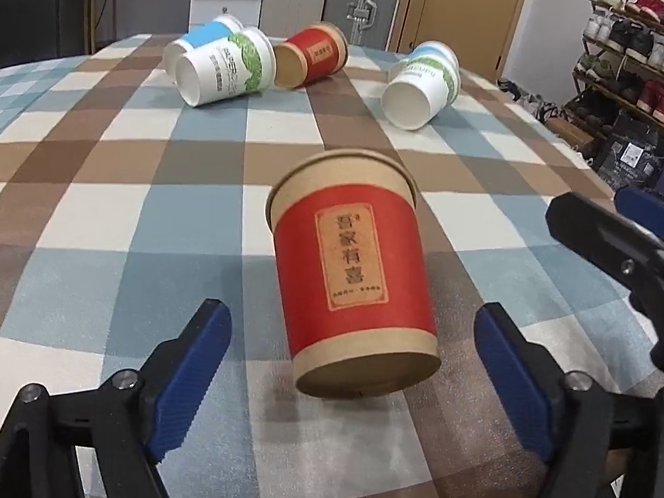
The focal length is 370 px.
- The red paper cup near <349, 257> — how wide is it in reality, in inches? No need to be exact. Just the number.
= 2
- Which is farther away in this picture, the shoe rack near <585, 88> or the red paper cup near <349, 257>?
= shoe rack
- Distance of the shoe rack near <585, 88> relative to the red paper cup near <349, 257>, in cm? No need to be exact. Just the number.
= 227
